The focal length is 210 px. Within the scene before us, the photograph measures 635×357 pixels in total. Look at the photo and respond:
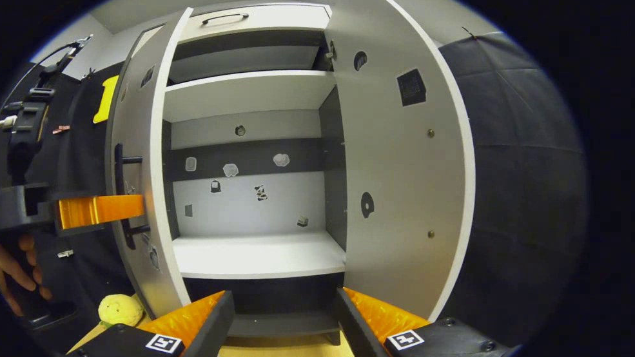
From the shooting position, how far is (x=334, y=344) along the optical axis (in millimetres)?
387

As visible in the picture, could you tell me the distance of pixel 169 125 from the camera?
1.752 feet

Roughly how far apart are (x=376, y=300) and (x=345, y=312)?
0.024 m

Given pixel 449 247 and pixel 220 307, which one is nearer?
pixel 220 307

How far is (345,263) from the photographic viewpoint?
37.5cm

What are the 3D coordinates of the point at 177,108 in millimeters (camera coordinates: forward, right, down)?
(449, -375, -240)

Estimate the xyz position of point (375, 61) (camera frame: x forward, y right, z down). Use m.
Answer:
(0.220, 0.082, -0.173)

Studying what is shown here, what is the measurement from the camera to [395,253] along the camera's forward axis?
0.708ft

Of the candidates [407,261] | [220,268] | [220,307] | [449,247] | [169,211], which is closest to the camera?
[220,307]

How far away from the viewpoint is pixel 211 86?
14.88 inches

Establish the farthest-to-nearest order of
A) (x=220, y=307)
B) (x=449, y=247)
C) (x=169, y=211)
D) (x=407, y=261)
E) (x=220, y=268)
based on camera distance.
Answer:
(x=169, y=211) → (x=220, y=268) → (x=407, y=261) → (x=449, y=247) → (x=220, y=307)

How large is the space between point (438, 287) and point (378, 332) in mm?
96

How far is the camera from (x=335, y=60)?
14.03 inches

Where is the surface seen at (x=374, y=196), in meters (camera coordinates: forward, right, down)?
(0.277, 0.079, 0.026)

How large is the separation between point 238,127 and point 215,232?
390mm

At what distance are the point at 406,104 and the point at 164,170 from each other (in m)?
0.638

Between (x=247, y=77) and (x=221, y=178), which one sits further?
(x=221, y=178)

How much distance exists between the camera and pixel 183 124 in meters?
0.555

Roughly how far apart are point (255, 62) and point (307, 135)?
1.086 feet

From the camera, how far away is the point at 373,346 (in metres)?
0.063

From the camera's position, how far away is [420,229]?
0.176 m

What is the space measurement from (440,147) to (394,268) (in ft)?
0.534
